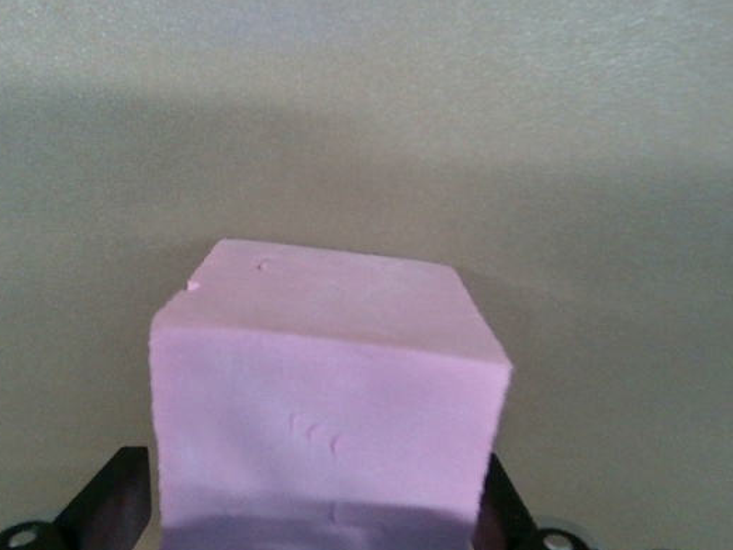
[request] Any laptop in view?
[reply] no
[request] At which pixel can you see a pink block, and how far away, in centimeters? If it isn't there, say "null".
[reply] (325,422), 10.0 cm
